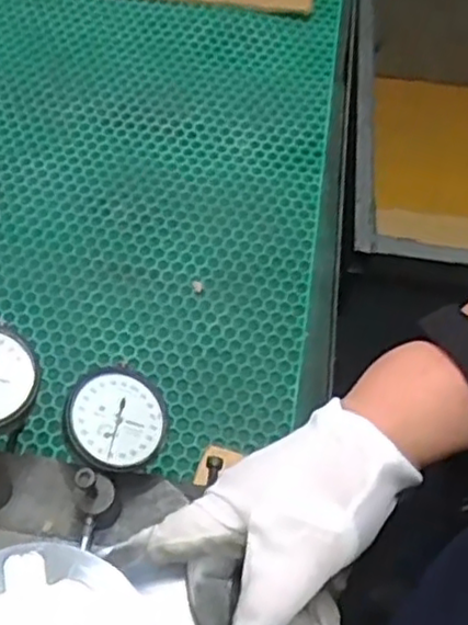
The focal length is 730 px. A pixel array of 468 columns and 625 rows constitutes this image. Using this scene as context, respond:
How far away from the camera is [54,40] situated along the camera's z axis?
81.4 cm

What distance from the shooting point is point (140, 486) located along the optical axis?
407mm

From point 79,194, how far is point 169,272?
120 mm

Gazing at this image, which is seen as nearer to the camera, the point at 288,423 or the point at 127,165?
the point at 288,423

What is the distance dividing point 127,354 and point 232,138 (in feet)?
0.897

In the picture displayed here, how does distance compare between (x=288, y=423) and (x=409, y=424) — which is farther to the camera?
(x=288, y=423)

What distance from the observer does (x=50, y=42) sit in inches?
31.88

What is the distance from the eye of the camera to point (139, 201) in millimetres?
685

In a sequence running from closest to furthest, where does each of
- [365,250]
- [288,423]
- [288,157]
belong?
[288,423], [288,157], [365,250]

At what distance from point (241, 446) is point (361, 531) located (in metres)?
0.264

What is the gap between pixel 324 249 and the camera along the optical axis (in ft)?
2.251

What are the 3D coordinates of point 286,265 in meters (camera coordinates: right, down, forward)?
(0.047, -0.041, 0.666)

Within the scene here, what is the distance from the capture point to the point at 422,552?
34.2 cm

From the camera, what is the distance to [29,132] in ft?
2.393

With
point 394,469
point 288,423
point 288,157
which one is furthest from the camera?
point 288,157

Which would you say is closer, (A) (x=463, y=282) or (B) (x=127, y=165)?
(B) (x=127, y=165)

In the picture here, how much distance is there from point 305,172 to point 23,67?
0.320 m

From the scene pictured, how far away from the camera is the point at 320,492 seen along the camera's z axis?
31.4cm

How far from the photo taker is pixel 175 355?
0.604 meters

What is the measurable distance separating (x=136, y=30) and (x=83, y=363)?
42.2 cm

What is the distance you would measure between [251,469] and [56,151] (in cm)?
47.4

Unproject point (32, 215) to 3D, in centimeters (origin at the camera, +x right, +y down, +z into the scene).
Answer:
(-18.5, -8.9, 66.9)

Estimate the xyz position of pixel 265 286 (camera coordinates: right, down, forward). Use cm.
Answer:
(2.8, -2.2, 65.1)
